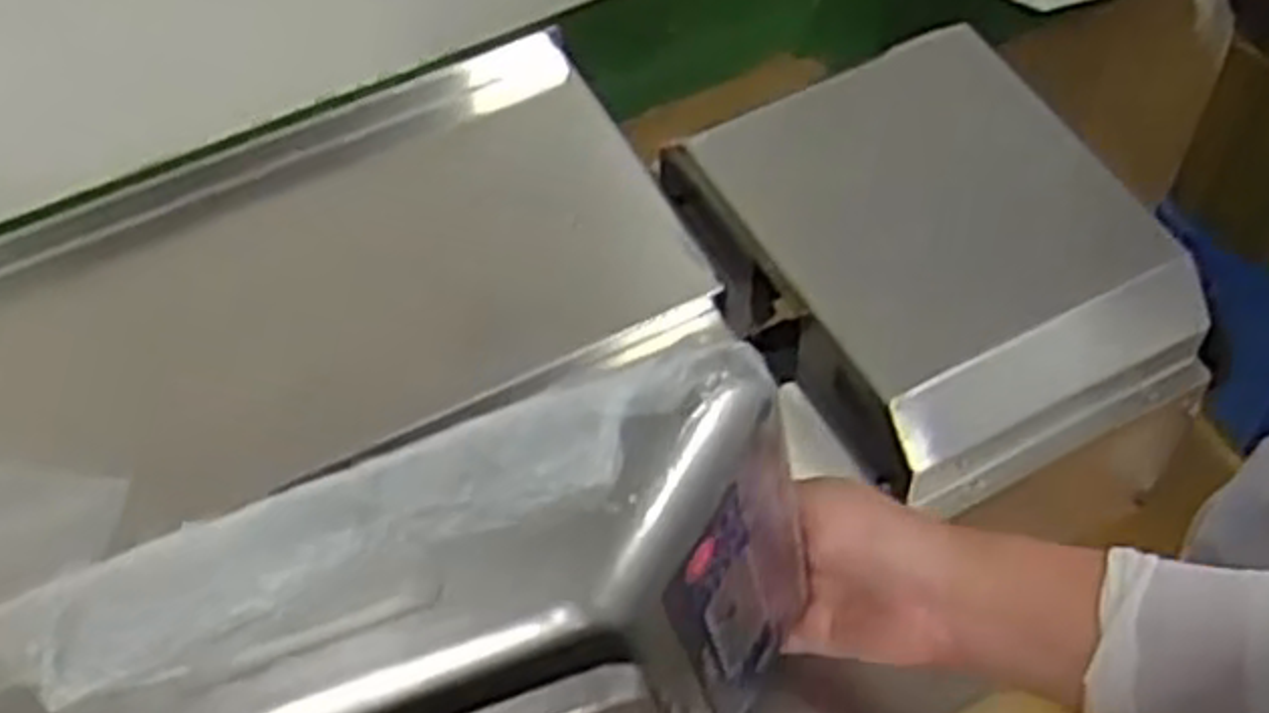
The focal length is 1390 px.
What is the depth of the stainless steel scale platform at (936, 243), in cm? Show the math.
Edges: (784, 96), (1139, 489)
Actual size ≈ 30.1 cm
Size in pixels = √((1139 − 784)² + (489 − 96)²) = 530 px
Depth = focal length × actual size ÷ size in pixels = 1390 × 30.1 ÷ 530 = 78.9 cm
